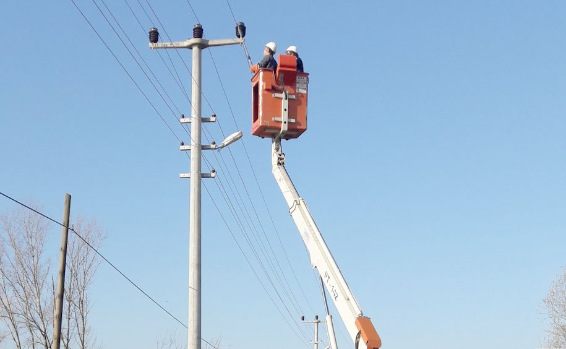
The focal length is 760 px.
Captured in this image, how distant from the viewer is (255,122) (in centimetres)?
1427

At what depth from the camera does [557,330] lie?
140ft

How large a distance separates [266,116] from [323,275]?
3.07 m

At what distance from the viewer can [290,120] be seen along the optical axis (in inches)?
551

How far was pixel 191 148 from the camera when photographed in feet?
64.6

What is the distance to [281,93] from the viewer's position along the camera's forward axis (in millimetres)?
14078

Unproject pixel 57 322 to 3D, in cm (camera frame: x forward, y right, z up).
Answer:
(1798, -536, -353)

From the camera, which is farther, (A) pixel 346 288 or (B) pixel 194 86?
(B) pixel 194 86

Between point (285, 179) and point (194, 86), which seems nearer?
point (285, 179)

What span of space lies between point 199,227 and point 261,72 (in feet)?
20.9

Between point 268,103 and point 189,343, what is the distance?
739cm

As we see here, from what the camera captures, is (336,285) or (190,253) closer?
(336,285)

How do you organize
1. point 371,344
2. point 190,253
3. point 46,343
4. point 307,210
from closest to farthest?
1. point 371,344
2. point 307,210
3. point 190,253
4. point 46,343

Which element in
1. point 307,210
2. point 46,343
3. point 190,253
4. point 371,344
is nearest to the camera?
point 371,344

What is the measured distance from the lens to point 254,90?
47.6 feet

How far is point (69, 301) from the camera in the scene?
3219 cm

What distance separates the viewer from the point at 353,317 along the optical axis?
481 inches

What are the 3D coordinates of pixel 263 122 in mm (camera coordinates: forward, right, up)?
(13820, -362, 956)

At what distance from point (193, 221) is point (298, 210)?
19.7 feet

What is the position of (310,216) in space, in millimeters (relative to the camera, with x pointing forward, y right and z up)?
(13602, 490, -752)

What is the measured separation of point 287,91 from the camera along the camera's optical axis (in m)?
14.1

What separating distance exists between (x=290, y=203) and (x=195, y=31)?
27.0 feet

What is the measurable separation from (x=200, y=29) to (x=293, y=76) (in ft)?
23.4
